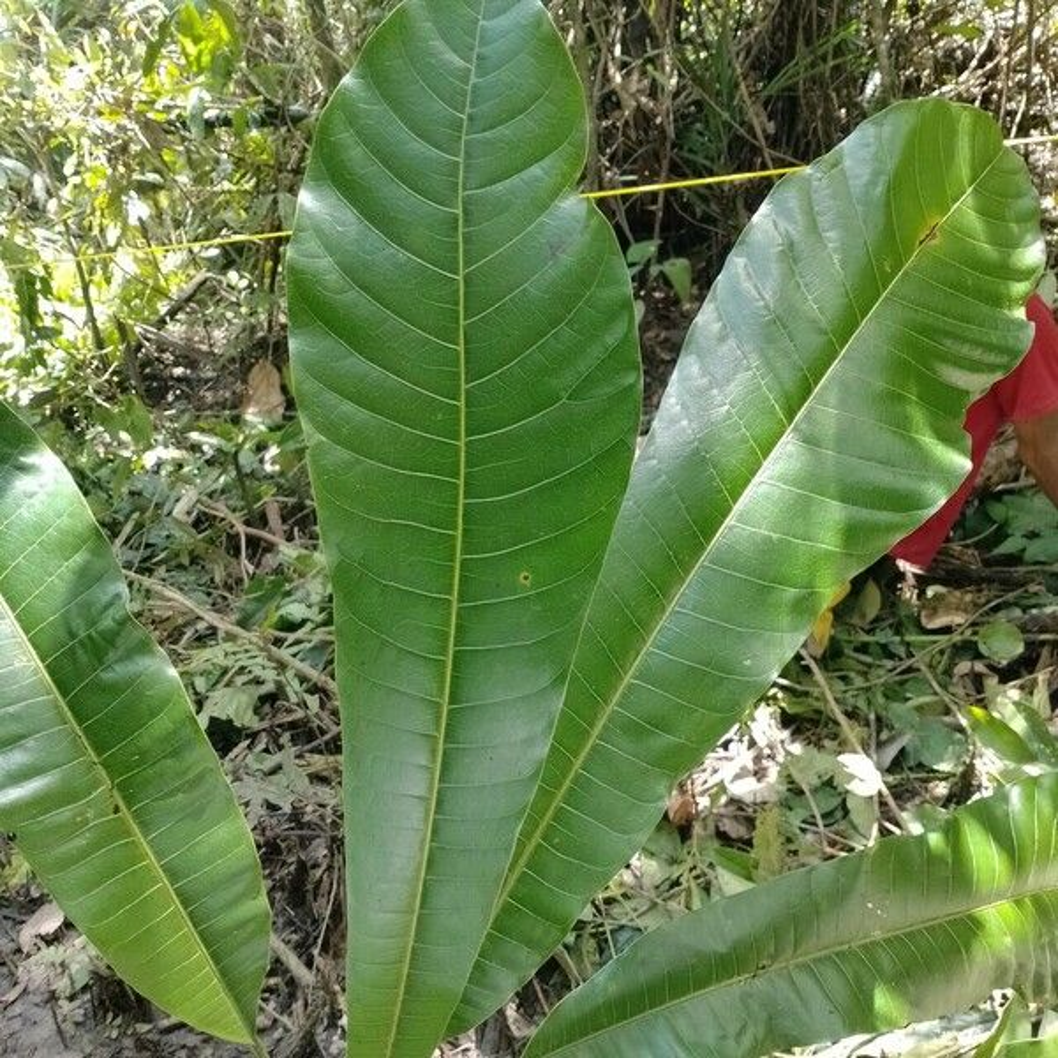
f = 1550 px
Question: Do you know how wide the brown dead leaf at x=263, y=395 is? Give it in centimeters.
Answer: 6.7 cm

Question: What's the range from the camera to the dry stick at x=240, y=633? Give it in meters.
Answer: Roughly 2.081 m.

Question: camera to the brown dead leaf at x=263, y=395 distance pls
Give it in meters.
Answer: Roughly 2.814 m from the viewpoint.

